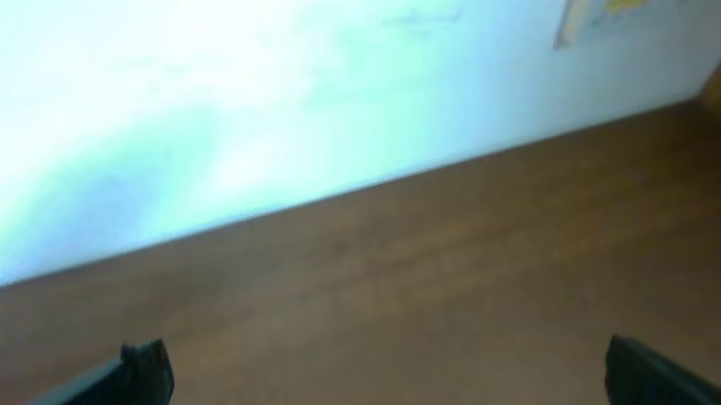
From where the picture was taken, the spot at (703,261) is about 38.0 centimeters away.
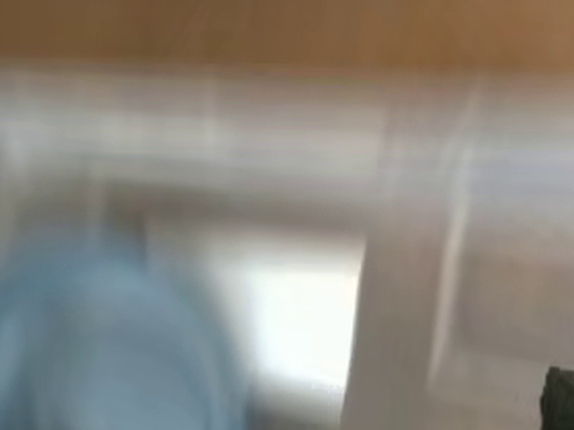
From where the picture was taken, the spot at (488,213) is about 30.3 centimeters away.
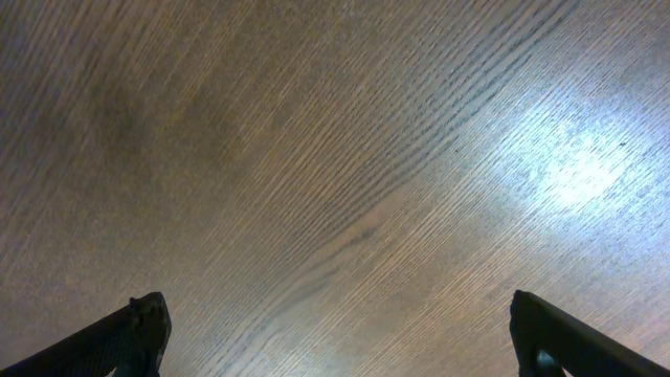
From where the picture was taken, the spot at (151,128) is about 19.3 centimeters away.
